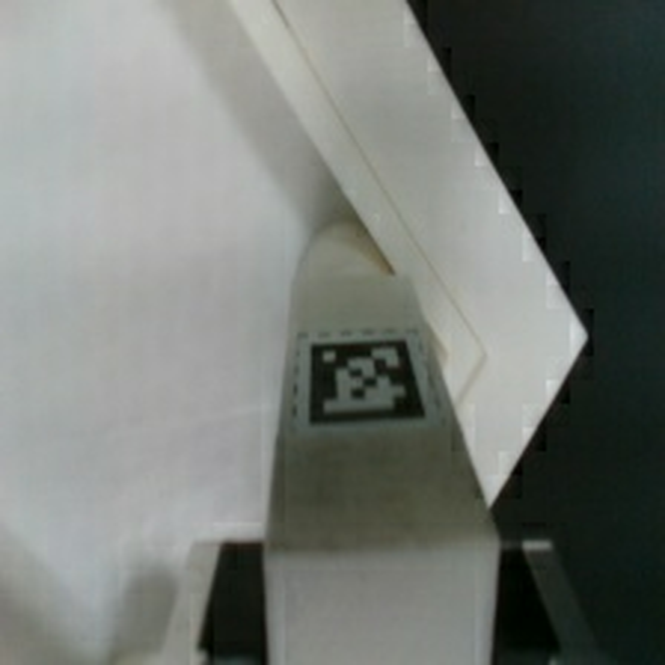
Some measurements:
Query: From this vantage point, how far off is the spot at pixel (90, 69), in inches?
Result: I'd say 5.1 inches.
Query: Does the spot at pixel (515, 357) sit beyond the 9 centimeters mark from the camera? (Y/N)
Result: Y
